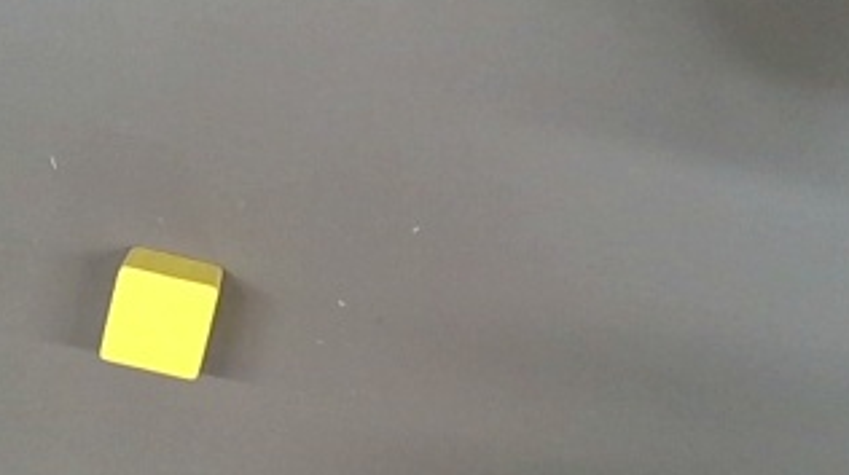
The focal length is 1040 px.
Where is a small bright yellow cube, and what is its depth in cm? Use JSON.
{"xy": [167, 293], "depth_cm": 50.7}
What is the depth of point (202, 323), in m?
0.51
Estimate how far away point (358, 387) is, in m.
0.56
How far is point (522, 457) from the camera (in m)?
0.57
